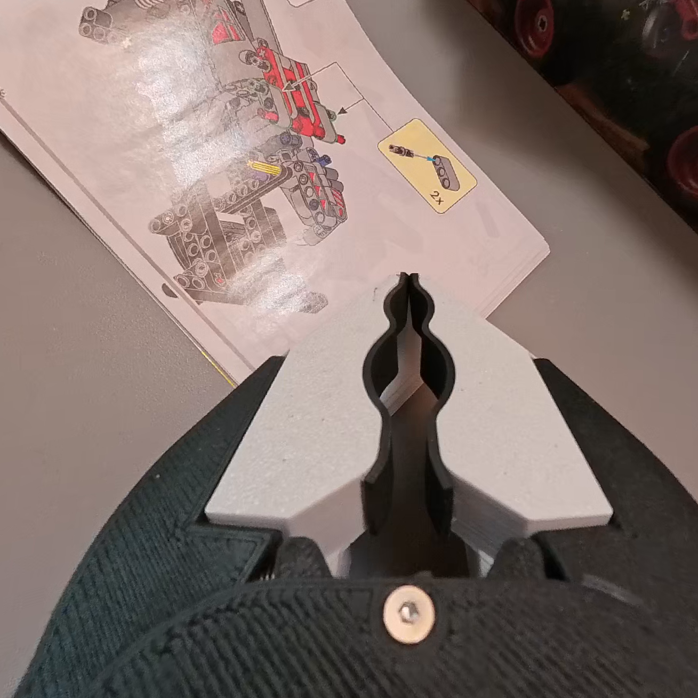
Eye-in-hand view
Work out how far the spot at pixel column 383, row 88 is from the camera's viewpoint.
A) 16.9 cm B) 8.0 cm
A) 16.9 cm
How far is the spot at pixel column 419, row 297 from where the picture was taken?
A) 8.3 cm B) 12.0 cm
B) 12.0 cm
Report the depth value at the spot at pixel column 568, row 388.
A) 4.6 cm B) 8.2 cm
B) 8.2 cm
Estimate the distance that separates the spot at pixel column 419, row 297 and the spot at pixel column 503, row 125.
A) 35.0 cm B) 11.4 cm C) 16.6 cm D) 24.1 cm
B) 11.4 cm
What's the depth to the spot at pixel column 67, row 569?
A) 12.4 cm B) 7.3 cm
A) 12.4 cm
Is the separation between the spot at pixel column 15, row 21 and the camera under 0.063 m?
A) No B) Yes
A) No
